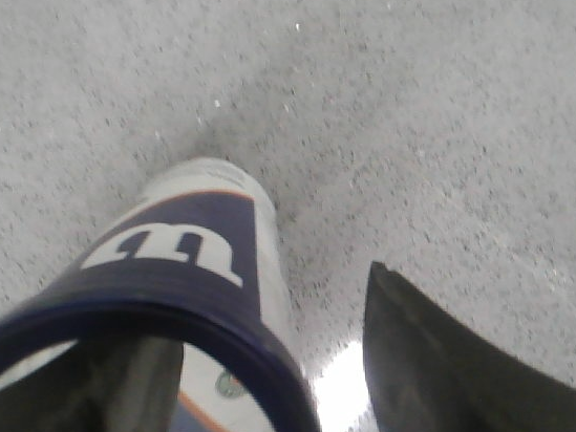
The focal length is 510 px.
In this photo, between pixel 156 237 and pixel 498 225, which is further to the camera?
pixel 498 225

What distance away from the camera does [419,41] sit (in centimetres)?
34.2

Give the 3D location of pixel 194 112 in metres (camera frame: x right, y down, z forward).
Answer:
(-0.059, -0.066, 0.322)

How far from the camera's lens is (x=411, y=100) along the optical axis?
0.33m

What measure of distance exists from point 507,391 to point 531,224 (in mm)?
280

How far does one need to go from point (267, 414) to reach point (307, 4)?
0.30m

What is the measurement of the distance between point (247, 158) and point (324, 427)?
0.16m

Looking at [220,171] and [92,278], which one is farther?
[220,171]

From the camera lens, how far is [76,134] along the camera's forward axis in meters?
0.31

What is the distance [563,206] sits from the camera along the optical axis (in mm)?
329

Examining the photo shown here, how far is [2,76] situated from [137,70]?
8.4 cm

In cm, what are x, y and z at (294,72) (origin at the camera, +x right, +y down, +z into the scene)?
(0.4, -9.3, 33.2)

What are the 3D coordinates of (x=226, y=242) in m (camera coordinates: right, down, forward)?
(-0.016, 0.007, 0.136)

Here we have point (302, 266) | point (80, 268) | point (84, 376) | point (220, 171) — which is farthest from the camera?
point (302, 266)

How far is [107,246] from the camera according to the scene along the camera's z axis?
12.2 cm

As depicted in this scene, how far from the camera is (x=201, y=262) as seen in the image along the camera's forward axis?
4.45 inches

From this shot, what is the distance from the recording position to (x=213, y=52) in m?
0.33

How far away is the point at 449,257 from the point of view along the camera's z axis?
1.043ft

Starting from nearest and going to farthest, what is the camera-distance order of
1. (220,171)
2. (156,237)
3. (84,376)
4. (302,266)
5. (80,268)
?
(84,376), (80,268), (156,237), (220,171), (302,266)

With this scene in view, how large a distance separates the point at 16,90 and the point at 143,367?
280 mm

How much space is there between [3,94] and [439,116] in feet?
0.90

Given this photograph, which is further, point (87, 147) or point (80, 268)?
point (87, 147)

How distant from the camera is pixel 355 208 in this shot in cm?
31.9
